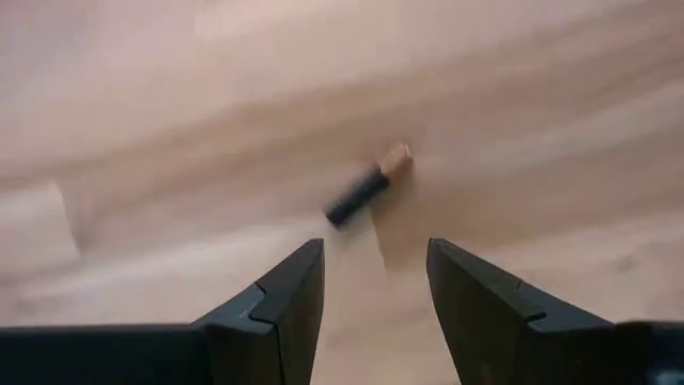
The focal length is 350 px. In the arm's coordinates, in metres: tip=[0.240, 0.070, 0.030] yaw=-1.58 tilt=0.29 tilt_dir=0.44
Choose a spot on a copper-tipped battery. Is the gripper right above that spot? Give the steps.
Copper-tipped battery: at (388, 170)
Spot straight below the gripper: (386, 224)
Offset right in the picture ≈ 0.001 m
Offset up in the picture ≈ 0.024 m
Picture right, in the arm's axes = (cos(yaw), sin(yaw)) = (cos(-1.58), sin(-1.58)) = (-0.009, -1.000)
Picture up, in the arm's axes = (-sin(yaw), cos(yaw)) = (1.000, -0.009)
Move = offset right · picture right + offset up · picture up = 0.001 · (-0.009, -1.000) + 0.024 · (1.000, -0.009) = (0.024, -0.001) m
New position = tip + move = (0.240, 0.070) + (0.024, -0.001) = (0.264, 0.069) m
Length of the move = √(0.024² + (-0.001)²) = 0.024 m
Lined up (within 0.02 m)? 0.024 ≥ 0.02, so no
